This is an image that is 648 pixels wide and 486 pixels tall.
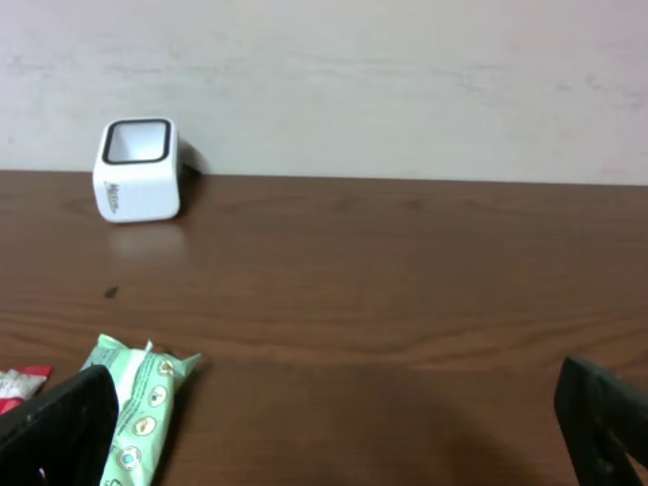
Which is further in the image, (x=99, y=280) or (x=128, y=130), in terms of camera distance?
(x=128, y=130)

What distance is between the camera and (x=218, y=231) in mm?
482

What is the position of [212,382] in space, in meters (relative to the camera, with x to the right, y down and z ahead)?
(-0.077, 0.097, 0.304)

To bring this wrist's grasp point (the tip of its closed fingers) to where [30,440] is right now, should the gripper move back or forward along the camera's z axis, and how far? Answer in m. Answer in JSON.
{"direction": "back", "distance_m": 0.026}

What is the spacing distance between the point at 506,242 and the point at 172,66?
0.454 m

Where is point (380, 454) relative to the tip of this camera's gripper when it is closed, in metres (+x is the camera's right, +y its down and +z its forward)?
(0.033, 0.091, 0.164)

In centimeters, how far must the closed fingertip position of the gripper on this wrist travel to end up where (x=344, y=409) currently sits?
20.5

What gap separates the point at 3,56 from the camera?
1.799 ft

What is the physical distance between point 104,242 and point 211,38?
0.900 ft

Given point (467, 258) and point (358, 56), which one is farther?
point (358, 56)

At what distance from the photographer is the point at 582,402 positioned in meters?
0.087

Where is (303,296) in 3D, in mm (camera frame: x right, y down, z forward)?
(-18, 47, 386)

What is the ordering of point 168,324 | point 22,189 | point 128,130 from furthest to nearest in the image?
point 22,189
point 128,130
point 168,324

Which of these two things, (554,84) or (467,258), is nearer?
(467,258)

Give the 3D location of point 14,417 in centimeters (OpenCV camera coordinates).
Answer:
(-4.9, 2.8, 7.0)

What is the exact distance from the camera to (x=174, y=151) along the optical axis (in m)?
0.498

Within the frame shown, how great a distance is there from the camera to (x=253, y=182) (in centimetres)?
59.5

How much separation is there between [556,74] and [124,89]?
549 millimetres

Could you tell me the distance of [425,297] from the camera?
385 mm

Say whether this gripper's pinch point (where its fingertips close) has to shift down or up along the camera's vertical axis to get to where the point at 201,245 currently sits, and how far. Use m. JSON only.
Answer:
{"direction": "up", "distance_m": 0.032}

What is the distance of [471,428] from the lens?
273 mm

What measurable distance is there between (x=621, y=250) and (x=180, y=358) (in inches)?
17.61

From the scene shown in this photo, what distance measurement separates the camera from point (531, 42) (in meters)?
0.521

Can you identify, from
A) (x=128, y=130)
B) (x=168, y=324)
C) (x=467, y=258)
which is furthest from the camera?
(x=128, y=130)

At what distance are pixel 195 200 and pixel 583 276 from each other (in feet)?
1.442

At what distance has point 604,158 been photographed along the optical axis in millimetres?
594
